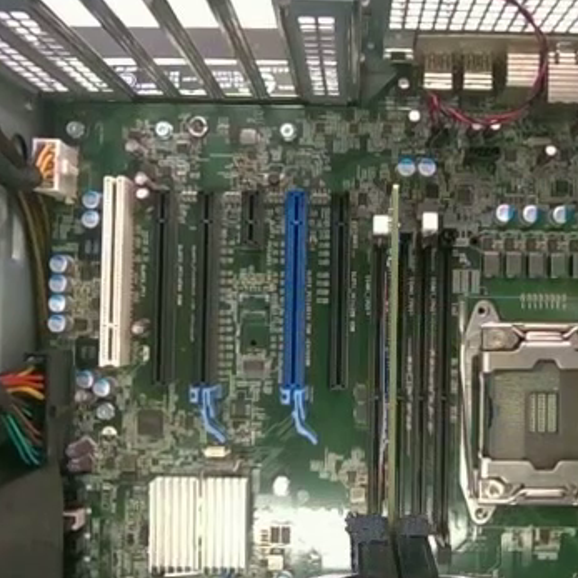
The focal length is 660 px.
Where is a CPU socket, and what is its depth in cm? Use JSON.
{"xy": [545, 430], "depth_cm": 30.4}
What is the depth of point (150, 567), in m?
0.293
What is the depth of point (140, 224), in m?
0.306
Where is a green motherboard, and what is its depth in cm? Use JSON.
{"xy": [422, 227], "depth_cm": 29.6}
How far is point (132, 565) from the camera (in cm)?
30.4
